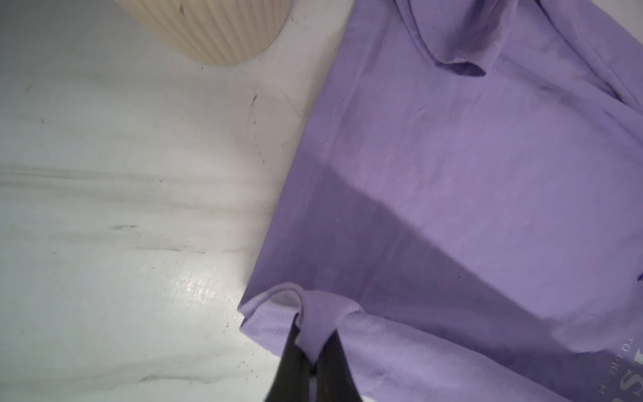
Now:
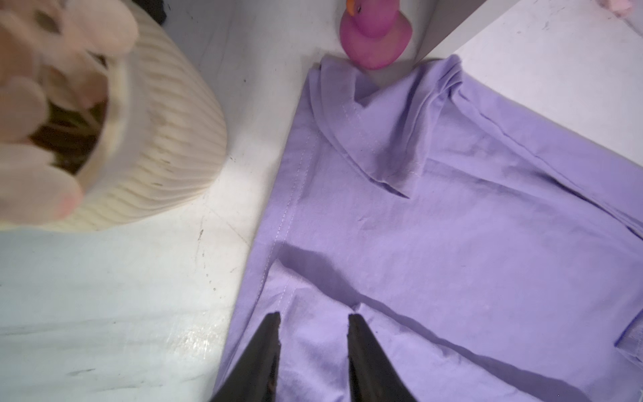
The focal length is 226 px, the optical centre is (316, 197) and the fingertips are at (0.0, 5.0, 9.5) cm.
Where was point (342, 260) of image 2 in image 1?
[395, 150]
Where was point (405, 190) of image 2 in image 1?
[483, 63]
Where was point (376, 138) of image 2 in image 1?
[451, 14]
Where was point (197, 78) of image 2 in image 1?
out of view
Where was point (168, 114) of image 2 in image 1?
out of view
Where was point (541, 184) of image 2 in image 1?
[605, 99]
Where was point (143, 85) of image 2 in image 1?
out of view
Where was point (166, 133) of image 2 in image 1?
out of view
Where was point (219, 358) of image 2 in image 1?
[264, 234]
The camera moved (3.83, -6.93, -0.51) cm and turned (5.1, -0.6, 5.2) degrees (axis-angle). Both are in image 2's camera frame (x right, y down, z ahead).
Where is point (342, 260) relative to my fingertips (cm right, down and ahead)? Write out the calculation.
Same point in image 1: (395, 150)
Lens distortion: small
With the camera's turn undone = (395, 150) rotated by (-5.1, 0.6, -5.2) degrees = (393, 164)
Shift in y = 164 − 260 = -96 px
Pixels from centre = 164 − 197 = -33 px
Depth = (focal length × move down − pixels from centre × move ahead) / shift = (226 × (-6.93) − (-33) × (-0.51)) / (-96) = (-1566.18 − 16.83) / (-96) = -1583.01 / (-96) = 16.5 cm
Right of the camera ≈ 1.9 cm
Down from the camera ≈ 4.3 cm
Offset = (right, down, depth) − fingertips = (1.9, 4.3, 16.5) − (0.0, 5.0, 9.5) = (1.9, -0.7, 7.0) cm
Between the fingers? no
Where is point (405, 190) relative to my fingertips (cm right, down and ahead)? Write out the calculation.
Same point in image 1: (483, 63)
Lens distortion: small
With the camera's turn undone = (483, 63) rotated by (-5.1, 0.6, -5.2) degrees = (467, 74)
Shift in y = 74 − 190 = -116 px
Pixels from centre = 74 − 197 = -123 px
Depth = (focal length × move down − pixels from centre × move ahead) / shift = (226 × (-6.93) − (-123) × (-0.51)) / (-116) = (-1566.18 − 62.73) / (-116) = -1628.91 / (-116) = 14.0 cm
Right of the camera = (x − centre x) × depth / focal length = (405 − 316) × 14.0 / 226 = 5.5 cm
Down from the camera = (y − centre y) × depth / focal length = (190 − 197) × 14.0 / 226 = -0.4 cm
Offset = (right, down, depth) − fingertips = (5.5, -0.4, 14.0) − (0.0, 5.0, 9.5) = (5.5, -5.4, 4.5) cm
Between the fingers? no
